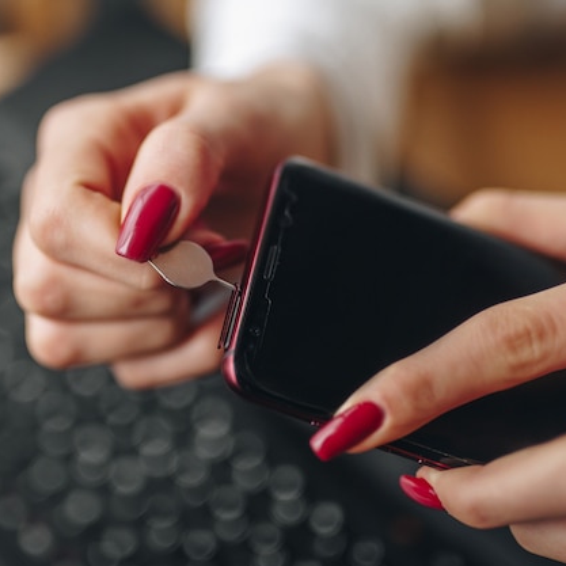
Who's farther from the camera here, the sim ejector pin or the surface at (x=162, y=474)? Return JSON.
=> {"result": "surface at (x=162, y=474)"}
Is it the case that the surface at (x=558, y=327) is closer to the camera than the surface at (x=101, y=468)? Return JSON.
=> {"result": true}
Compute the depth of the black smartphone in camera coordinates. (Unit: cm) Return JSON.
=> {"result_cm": 36.2}
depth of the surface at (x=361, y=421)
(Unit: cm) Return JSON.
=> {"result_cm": 33.6}
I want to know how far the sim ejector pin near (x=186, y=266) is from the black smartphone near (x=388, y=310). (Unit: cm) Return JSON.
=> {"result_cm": 6.1}
